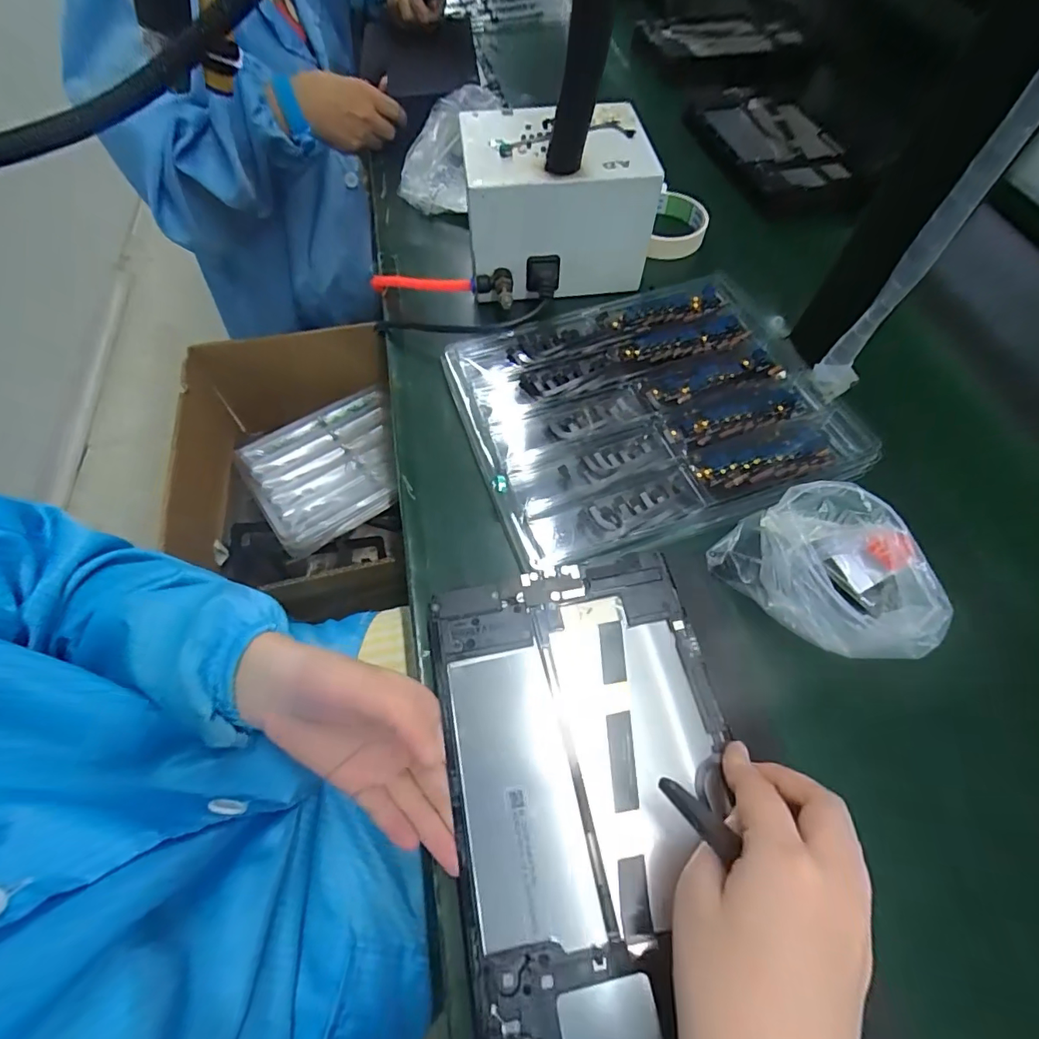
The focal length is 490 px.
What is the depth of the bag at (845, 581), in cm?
29.0
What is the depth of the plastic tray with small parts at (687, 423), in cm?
38.3
